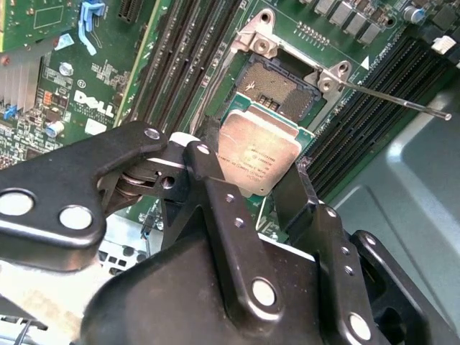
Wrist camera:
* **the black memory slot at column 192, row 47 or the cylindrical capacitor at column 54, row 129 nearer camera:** the black memory slot
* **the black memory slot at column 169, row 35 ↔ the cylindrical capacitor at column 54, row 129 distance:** 10.1 centimeters
